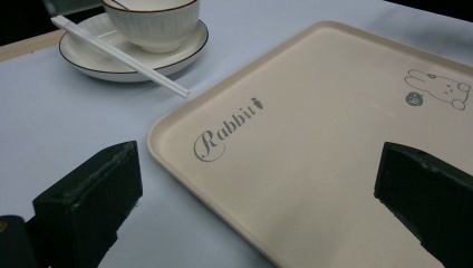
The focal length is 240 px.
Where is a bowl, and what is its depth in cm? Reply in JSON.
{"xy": [155, 22], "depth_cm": 26.7}
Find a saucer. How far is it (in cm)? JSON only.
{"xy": [87, 58], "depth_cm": 30.6}
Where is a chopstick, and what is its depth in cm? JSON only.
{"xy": [59, 20], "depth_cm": 31.2}
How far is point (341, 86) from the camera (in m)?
0.31
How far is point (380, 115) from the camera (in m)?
0.28
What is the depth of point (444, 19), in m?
0.46
